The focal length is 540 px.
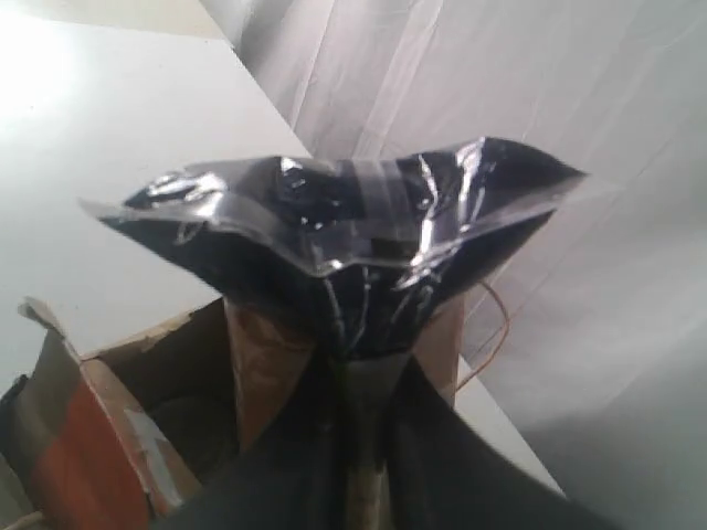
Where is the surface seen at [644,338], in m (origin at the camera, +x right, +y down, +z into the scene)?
(0.333, 0.110, 0.626)

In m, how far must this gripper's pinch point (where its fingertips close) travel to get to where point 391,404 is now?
0.026

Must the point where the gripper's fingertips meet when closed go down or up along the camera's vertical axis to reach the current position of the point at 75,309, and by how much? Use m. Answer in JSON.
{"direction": "down", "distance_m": 0.036}

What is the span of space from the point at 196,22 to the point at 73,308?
0.807 m

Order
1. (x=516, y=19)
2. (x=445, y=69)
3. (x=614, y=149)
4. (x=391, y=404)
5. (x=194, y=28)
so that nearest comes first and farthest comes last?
(x=391, y=404)
(x=614, y=149)
(x=516, y=19)
(x=445, y=69)
(x=194, y=28)

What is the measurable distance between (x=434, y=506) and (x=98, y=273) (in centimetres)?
61.4

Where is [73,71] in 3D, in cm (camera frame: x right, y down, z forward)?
(-43.6, -26.7, 86.0)

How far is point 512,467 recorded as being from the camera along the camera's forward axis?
70 millimetres

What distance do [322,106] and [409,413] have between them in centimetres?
101.6

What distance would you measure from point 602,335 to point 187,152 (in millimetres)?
623

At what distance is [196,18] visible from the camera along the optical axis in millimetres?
1182

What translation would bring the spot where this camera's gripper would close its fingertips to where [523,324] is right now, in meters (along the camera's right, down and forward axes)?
(0.234, 0.080, 0.633)

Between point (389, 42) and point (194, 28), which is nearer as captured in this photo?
point (389, 42)

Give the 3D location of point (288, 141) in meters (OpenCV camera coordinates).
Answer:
(-0.111, -0.175, 0.953)

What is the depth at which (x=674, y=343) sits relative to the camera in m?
0.601

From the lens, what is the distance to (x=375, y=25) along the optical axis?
36.29 inches

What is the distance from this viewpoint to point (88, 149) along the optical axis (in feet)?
2.440

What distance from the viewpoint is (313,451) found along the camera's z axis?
77 millimetres

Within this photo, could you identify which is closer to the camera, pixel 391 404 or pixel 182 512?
pixel 182 512

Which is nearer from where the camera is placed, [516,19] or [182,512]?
[182,512]

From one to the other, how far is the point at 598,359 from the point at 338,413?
2.166 ft

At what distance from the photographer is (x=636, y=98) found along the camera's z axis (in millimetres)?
612

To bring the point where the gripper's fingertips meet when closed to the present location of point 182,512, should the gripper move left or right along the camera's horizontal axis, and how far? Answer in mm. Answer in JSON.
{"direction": "left", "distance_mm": 21}

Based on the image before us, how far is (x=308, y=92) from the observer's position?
1.087 meters

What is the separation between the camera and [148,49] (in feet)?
3.279

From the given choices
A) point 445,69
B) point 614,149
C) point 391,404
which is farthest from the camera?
point 445,69

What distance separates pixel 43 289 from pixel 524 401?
0.609 metres
